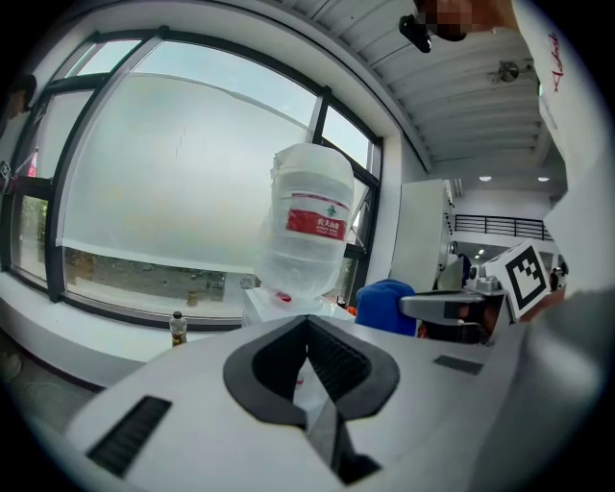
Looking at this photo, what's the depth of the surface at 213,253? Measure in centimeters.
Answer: ~80.1 centimeters
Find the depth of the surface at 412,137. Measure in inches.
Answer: ~56.0 inches
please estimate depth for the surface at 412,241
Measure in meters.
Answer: ~1.146 meters
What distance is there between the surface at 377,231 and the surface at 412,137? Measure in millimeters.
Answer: ~1454 millimeters
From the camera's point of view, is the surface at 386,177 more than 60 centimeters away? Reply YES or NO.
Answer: YES
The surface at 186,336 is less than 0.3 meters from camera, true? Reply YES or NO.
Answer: NO
